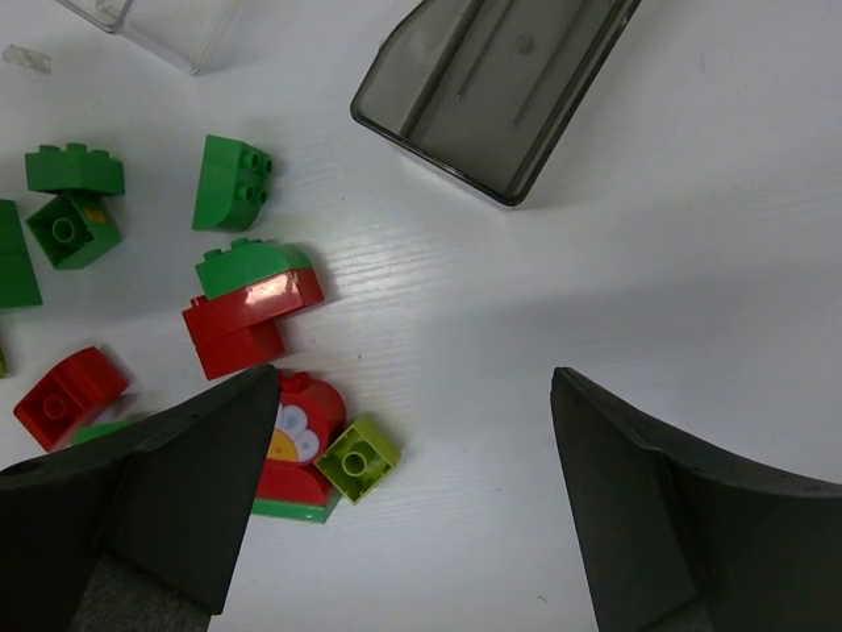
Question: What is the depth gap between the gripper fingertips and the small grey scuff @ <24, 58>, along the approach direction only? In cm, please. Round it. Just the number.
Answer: 22

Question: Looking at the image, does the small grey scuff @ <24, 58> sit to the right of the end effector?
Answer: No

